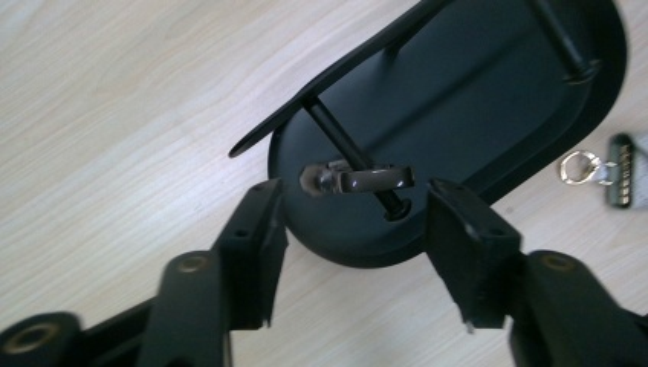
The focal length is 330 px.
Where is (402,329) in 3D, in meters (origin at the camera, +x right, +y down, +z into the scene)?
(0.067, 0.125, 0.284)

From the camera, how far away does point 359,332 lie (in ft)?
0.93

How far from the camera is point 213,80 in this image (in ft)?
0.85

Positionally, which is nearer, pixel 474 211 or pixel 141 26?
pixel 474 211

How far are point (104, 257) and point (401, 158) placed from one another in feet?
0.83

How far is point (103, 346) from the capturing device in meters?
0.06

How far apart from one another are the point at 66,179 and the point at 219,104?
13.4 centimetres

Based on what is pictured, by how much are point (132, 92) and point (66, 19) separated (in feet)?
0.24

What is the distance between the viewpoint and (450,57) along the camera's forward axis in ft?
0.88

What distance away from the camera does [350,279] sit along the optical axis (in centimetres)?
27.8

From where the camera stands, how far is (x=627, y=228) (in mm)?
289

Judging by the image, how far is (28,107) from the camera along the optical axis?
0.25 m

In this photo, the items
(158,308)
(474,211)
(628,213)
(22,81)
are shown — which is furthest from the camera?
(628,213)

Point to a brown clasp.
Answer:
(359, 179)

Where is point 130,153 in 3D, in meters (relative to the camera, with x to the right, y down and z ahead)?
(-0.153, -0.024, 0.260)

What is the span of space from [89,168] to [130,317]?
0.814 feet

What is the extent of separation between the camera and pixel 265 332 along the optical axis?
278 millimetres

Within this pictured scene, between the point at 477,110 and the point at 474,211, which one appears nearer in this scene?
the point at 474,211
